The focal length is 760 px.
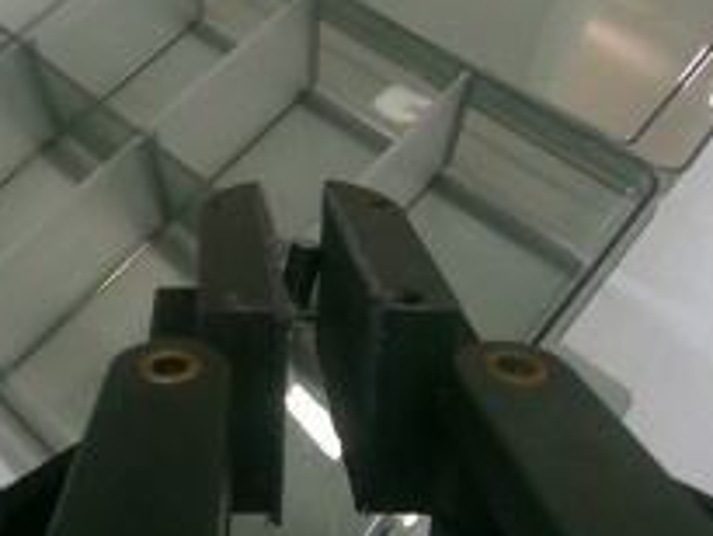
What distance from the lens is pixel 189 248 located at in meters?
0.20

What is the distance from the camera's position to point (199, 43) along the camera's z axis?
0.24 metres

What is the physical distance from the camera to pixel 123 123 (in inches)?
6.95

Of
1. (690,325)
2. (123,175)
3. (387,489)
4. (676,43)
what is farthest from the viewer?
(676,43)

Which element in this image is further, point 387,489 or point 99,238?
point 99,238

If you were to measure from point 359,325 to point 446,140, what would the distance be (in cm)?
13.3

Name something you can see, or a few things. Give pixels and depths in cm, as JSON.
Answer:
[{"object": "box", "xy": [8, 127], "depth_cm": 19.9}]

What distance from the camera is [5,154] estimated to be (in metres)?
0.20

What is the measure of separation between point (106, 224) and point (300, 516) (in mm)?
84

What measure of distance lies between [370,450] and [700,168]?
18.2cm

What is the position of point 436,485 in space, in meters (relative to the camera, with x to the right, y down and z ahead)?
(0.008, 0.021, 0.079)

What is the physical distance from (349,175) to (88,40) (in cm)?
8.5

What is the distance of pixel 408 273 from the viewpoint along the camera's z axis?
0.08 metres

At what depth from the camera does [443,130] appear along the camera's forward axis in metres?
0.20

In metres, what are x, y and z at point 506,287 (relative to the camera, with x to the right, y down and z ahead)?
(0.038, 0.005, 0.207)

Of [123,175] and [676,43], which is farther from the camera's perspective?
[676,43]

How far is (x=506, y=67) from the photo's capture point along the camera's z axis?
24.0 cm

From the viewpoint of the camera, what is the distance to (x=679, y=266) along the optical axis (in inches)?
8.46
